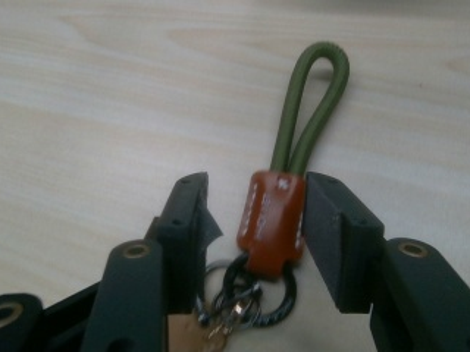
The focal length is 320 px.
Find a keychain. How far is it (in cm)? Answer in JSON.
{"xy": [269, 238], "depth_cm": 12.2}
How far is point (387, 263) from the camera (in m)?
0.065
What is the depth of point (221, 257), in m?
0.136
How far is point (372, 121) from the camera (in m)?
0.145
